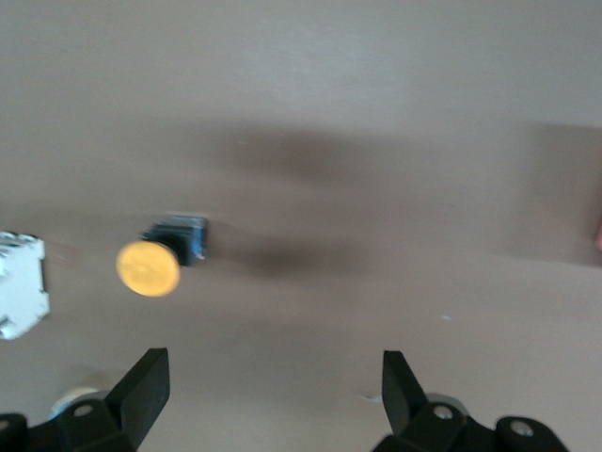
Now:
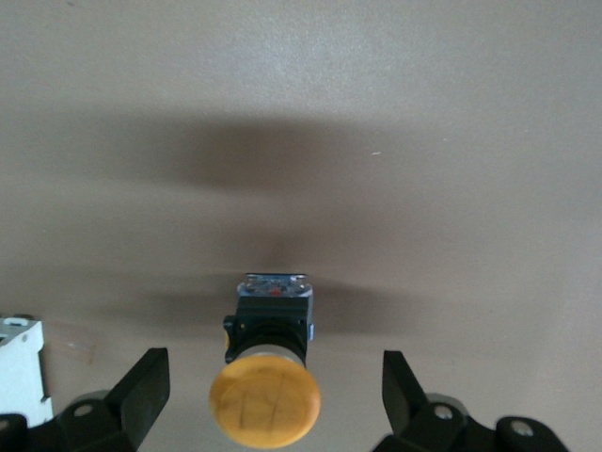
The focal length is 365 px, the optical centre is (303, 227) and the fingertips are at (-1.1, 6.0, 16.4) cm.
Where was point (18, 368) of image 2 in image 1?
[26, 265]
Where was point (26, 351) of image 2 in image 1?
[32, 256]
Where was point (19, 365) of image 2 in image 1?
[26, 263]
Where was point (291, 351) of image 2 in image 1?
[170, 248]
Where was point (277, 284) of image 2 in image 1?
[182, 221]
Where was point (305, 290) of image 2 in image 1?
[198, 225]
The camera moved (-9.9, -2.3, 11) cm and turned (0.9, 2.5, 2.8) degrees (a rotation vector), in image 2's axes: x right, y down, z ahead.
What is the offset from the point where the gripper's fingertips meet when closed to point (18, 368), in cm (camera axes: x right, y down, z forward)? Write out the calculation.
Match in image 1: (26, 265)
Lens distortion: small
Without the rotation = (26, 265) rotated by (-0.9, -2.5, -2.8) degrees = (2, 287)
Parallax in y = 287 - 368 = -81 px
Pixels from centre = 287 - 227 = 60 px
Depth = (focal length * move down - pixels from centre * move ahead) / parallax = (365 * (-2.3) - 60 * 11) / (-81) = (-839.5 - 660) / (-81) = -1499.5 / (-81) = 18.5 cm
Right of the camera: about -14.6 cm
Down from the camera: about 7.2 cm
Offset = (right, down, depth) - fingertips = (-14.6, 7.2, 18.5) - (-1.1, 6.0, 16.4) = (-13.5, 1.2, 2.1) cm
Between the fingers? no
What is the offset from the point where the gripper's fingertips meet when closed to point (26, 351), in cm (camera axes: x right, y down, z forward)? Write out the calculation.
Match in image 1: (32, 256)
Lens distortion: small
Without the rotation = (32, 256) rotated by (-0.9, -2.5, -2.8) degrees = (8, 277)
Parallax in y = 277 - 351 = -74 px
Pixels from centre = 277 - 227 = 50 px
Depth = (focal length * move down - pixels from centre * move ahead) / parallax = (365 * (-2.3) - 50 * 11) / (-74) = (-839.5 - 550) / (-74) = -1389.5 / (-74) = 18.8 cm
Right of the camera: about -14.4 cm
Down from the camera: about 6.5 cm
Offset = (right, down, depth) - fingertips = (-14.4, 6.5, 18.8) - (-1.1, 6.0, 16.4) = (-13.3, 0.5, 2.4) cm
Between the fingers? no
